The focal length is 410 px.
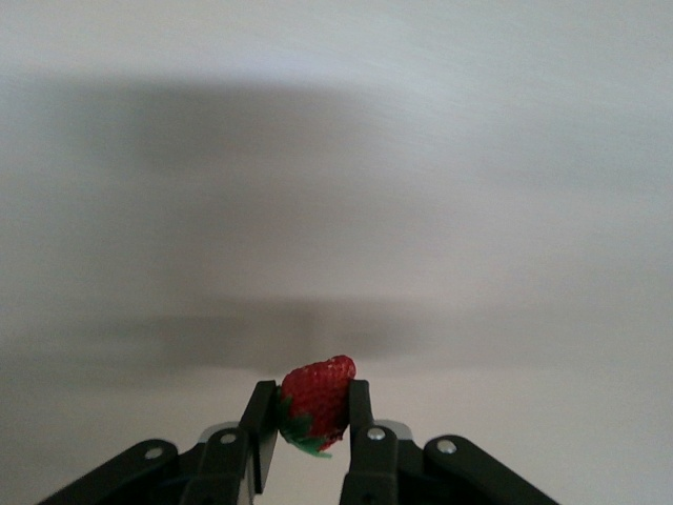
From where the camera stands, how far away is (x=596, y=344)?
8.01 inches

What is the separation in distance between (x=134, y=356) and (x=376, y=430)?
0.417 feet

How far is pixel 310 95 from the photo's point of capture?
0.503 feet

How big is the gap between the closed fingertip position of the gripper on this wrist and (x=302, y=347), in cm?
3.3

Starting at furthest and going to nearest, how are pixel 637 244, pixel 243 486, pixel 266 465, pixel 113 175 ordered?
1. pixel 637 244
2. pixel 113 175
3. pixel 266 465
4. pixel 243 486

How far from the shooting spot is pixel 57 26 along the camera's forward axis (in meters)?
0.140

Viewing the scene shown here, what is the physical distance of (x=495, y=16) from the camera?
148mm

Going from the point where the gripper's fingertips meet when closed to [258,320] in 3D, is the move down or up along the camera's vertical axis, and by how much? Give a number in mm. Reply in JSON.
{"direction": "up", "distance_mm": 30}

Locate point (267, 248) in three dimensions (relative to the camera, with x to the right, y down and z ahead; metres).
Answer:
(-0.030, -0.002, 0.174)

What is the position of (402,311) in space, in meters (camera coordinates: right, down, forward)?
(0.029, 0.027, 0.189)

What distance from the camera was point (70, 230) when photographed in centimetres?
16.5

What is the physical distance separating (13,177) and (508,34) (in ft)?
0.645

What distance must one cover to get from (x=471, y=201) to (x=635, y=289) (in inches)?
3.83

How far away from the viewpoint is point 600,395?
0.707ft

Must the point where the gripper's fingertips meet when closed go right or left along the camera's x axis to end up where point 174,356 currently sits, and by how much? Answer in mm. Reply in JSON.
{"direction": "left", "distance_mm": 66}

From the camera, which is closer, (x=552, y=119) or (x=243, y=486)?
(x=243, y=486)

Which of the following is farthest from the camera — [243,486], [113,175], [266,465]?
[113,175]

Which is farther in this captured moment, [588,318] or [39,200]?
[588,318]

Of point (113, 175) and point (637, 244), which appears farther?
point (637, 244)

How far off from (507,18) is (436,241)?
0.089 meters

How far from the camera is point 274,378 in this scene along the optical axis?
0.646ft

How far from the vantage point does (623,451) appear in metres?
0.231

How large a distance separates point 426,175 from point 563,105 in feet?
0.197

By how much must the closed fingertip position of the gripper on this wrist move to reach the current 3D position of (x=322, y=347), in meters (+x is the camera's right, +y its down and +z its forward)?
(0.003, -0.015, 0.029)

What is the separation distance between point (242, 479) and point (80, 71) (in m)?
0.147

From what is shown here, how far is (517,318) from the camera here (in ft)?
0.639

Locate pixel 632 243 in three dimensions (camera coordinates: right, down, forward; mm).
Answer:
(134, -5, 185)
